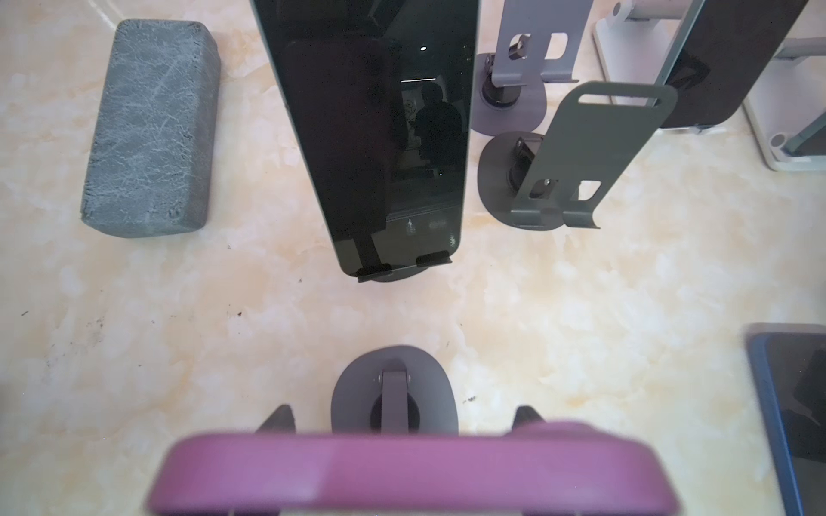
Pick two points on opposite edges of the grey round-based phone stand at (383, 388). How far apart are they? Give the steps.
Actual size ≈ 7.9 cm
Endpoints: (334, 388), (451, 390)
Size in the image = √((451 − 334)² + (390 − 388)²) = 117 px
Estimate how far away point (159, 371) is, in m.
0.195
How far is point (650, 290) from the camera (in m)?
0.216
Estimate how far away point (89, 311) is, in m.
0.204
